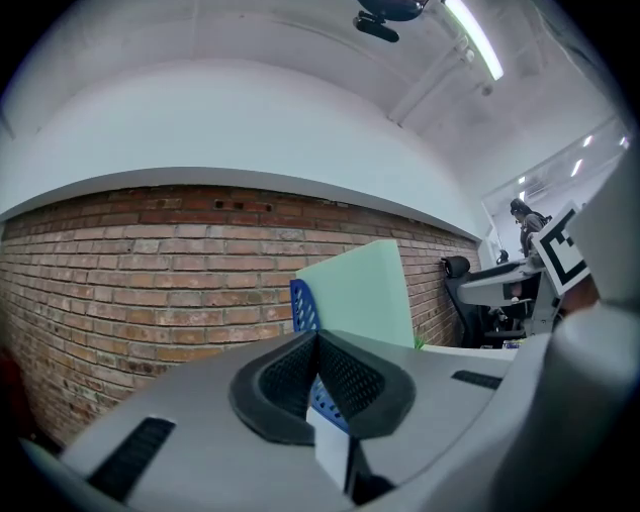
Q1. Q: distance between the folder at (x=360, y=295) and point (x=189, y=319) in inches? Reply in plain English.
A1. It comes to 20 in.

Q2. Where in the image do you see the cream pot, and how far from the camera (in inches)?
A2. No cream pot in view, so I can't say.

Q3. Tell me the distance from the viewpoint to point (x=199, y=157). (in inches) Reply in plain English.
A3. 14 in from the camera.

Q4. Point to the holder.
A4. (x=301, y=305)

